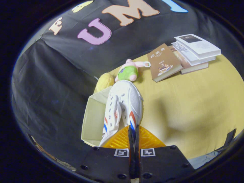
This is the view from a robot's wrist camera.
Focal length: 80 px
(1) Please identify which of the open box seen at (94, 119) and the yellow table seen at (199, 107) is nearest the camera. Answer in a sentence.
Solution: The yellow table is the nearer one.
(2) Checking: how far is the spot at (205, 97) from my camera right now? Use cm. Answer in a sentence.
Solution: I'd estimate 20.4 centimeters.
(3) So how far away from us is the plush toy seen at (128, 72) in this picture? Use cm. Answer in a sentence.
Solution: It's roughly 45.5 centimeters from the lens.
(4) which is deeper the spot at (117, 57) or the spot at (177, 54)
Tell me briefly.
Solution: the spot at (117, 57)
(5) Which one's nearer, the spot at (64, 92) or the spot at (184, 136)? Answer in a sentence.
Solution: I'd say the spot at (184, 136).
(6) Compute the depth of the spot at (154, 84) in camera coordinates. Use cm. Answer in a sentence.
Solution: It's 41.6 centimeters away.
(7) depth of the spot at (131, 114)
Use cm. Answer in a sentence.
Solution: The depth is 13.2 centimeters.
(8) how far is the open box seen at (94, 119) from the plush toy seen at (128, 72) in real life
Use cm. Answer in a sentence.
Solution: I get 35.5 centimeters.
